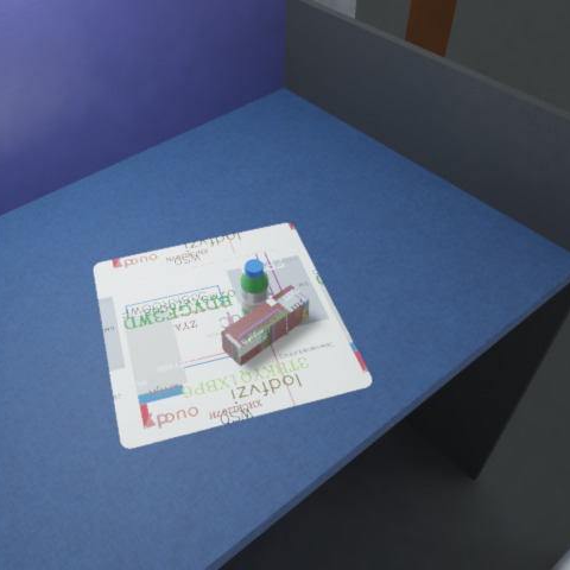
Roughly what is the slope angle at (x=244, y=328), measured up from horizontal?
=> 0°
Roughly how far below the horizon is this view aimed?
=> 47°
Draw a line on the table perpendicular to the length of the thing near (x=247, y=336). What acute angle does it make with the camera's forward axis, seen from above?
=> 43°
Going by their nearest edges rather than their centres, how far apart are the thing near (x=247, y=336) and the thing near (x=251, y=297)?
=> 0.9 centimeters
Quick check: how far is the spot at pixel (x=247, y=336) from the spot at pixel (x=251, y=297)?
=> 7.7 centimeters
